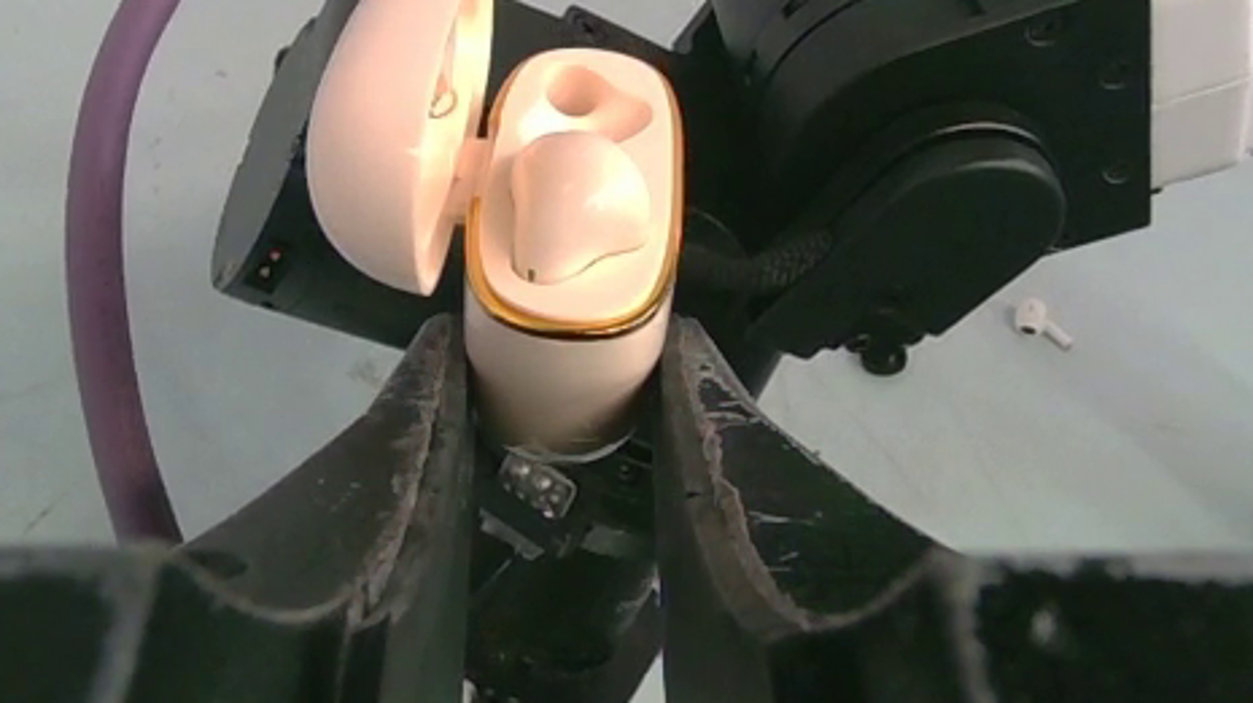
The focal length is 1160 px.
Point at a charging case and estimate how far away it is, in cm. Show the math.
Position in the image: (551, 184)
Edges: (327, 69), (664, 316)
Size in the image = √((664 - 327)² + (316 - 69)²) = 418 px
Real size ≈ 4.2 cm
Distance from the camera = focal length · real size / size in the image = 1160 · 4.2 / 418 = 11.7 cm
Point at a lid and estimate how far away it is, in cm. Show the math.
Position in the image: (408, 65)
Edges: (317, 93), (476, 122)
Size in the image = √((476 - 317)² + (122 - 93)²) = 162 px
Real size ≈ 1.7 cm
Distance from the camera = focal length · real size / size in the image = 1160 · 1.7 / 162 = 12.2 cm
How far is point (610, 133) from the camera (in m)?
0.12
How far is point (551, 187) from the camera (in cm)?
11.5
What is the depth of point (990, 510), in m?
0.48
